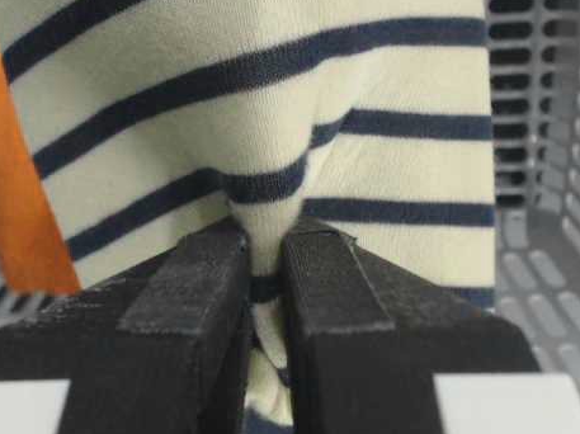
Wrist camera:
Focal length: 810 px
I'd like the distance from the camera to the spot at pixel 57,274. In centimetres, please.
39.1 centimetres
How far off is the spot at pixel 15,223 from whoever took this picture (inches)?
14.8 inches
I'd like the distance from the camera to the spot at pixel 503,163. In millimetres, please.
470 millimetres
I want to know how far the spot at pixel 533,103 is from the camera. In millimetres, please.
447 millimetres
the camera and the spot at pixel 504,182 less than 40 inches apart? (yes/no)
yes
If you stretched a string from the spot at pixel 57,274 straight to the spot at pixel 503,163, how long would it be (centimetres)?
25.6 centimetres
